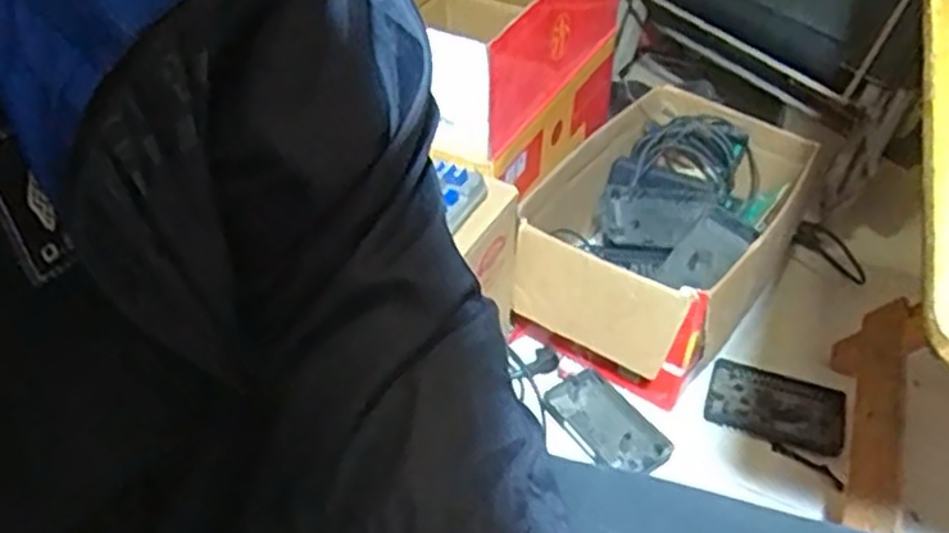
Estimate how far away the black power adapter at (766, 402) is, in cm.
101.0
